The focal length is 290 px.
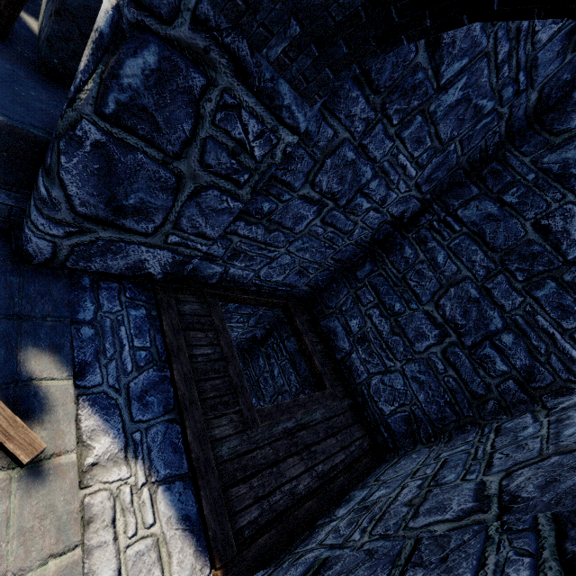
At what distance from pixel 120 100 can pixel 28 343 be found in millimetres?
1840

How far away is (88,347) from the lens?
2.49 metres

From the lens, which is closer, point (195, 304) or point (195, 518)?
point (195, 518)

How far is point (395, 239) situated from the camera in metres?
4.77

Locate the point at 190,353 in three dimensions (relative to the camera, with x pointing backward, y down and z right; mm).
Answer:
(-3125, 708, -1060)

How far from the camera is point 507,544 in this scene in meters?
1.15

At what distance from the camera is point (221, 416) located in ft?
9.67

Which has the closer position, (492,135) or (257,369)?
(492,135)

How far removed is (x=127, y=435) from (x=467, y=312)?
13.8ft

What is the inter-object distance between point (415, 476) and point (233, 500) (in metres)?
1.78

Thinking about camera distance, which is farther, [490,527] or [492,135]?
[492,135]

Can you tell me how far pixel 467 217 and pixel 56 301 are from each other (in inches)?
197

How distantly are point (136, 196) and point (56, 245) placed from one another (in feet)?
2.68

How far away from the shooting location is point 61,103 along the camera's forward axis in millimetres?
2434

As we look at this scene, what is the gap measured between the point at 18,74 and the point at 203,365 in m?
2.95

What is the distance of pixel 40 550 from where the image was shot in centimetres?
161

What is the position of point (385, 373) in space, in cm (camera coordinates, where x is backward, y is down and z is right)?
(-458, 135, 155)

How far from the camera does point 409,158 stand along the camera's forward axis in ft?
11.5

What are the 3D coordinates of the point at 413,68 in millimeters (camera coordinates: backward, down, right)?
(-2547, -1938, 1110)

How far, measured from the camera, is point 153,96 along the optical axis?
6.02 ft

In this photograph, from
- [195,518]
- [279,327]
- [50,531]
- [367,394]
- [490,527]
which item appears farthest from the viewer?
[279,327]

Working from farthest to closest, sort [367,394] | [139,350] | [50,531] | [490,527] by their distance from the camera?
[367,394] → [139,350] → [50,531] → [490,527]

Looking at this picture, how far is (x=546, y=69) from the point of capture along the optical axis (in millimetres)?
3186
